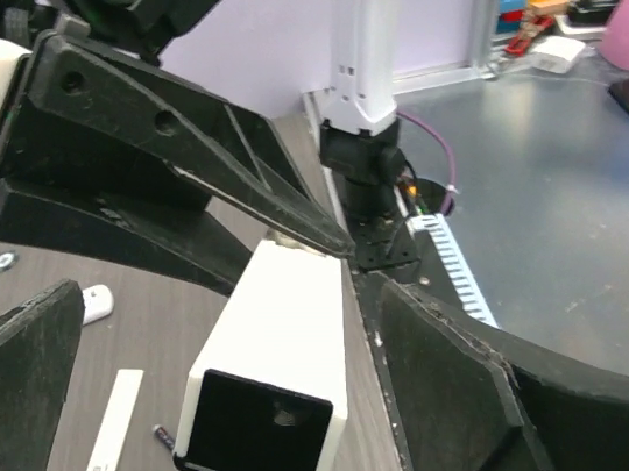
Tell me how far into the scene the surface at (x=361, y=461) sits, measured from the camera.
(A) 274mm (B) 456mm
(B) 456mm
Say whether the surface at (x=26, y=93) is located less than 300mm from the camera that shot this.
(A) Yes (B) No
(A) Yes
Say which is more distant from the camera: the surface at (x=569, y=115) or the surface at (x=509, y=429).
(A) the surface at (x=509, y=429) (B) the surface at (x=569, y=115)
(B) the surface at (x=569, y=115)
